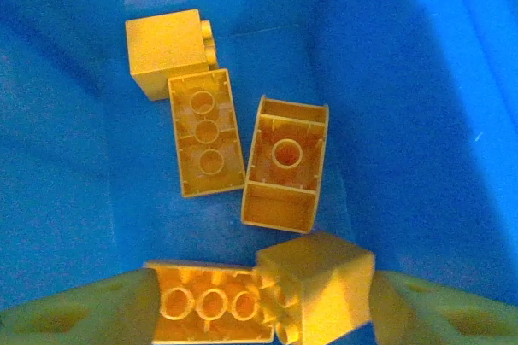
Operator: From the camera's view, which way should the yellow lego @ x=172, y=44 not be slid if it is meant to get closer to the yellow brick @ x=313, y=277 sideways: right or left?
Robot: left
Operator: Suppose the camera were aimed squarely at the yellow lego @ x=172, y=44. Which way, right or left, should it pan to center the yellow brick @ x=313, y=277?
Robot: right
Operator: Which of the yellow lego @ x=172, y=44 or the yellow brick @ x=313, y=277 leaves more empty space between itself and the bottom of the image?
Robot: the yellow lego
